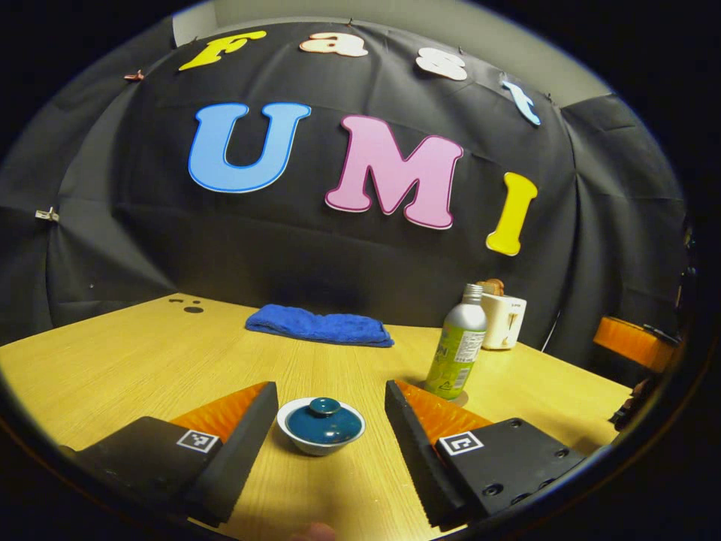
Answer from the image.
| dist the surface at (349,201) to the blue folded cloth at (321,326) | 355 millimetres |
| distance from the teacup at (321,438) to the lid knob at (325,407) | 30 millimetres |
| the blue folded cloth at (321,326) range from camera | 518 millimetres |
| the surface at (405,286) camera range | 653 millimetres |
| measured depth of the lid knob at (325,407) | 154 millimetres |
| the teacup at (321,438) depth value | 131 millimetres |
| the surface at (349,201) range from camera | 585 millimetres |
